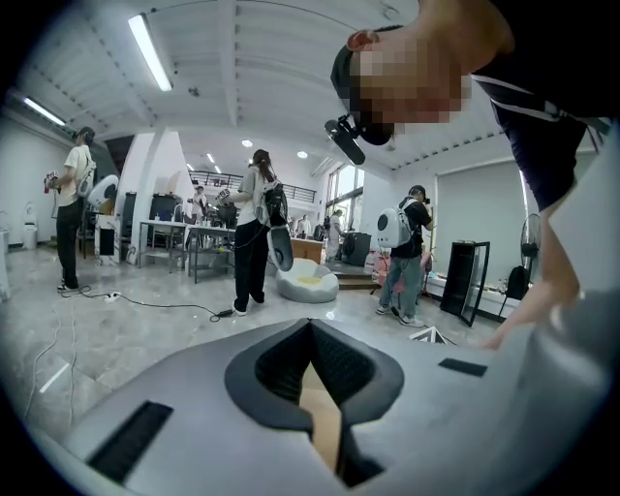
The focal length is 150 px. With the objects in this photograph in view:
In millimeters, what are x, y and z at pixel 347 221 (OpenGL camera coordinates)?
(1441, 976, -5298)

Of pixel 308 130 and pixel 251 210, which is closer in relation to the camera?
pixel 251 210

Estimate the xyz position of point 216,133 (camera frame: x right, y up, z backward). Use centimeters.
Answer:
(-181.8, 226.3, -215.9)

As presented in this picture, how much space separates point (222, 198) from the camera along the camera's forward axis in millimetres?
1243

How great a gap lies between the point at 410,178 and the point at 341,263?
2837mm

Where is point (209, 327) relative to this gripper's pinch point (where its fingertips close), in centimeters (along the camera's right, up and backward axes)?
(-79.9, -59.2, -84.1)

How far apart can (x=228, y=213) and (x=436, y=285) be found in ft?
14.800

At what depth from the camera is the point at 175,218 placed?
2.121 m

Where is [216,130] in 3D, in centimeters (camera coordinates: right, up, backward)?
(-176.3, 225.0, -207.0)

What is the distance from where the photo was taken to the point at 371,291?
2577 mm

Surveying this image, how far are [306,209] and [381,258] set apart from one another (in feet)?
11.801

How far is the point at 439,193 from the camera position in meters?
2.475

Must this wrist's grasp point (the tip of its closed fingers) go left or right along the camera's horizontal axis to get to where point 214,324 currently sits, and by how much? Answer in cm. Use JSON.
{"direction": "left", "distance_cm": 79.4}

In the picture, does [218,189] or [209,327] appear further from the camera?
[218,189]

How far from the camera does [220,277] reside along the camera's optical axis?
2137 millimetres

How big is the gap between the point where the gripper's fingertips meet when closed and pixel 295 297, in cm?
177.8

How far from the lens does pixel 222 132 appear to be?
2.152m

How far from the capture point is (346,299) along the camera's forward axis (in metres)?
2.049

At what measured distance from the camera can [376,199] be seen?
404.2 centimetres

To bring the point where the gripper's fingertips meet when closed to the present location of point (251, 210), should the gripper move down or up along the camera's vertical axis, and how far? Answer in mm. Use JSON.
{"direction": "up", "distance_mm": 391}

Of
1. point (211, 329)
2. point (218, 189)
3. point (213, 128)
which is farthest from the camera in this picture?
point (218, 189)

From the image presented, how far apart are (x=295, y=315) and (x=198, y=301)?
1.060 metres

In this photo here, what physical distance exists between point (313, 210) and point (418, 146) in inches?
163.28

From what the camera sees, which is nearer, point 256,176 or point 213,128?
point 256,176

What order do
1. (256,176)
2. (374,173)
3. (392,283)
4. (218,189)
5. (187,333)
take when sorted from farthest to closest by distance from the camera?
(218,189) → (374,173) → (392,283) → (256,176) → (187,333)

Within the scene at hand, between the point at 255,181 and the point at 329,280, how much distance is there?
158.3cm

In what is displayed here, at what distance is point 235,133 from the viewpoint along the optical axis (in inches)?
88.22
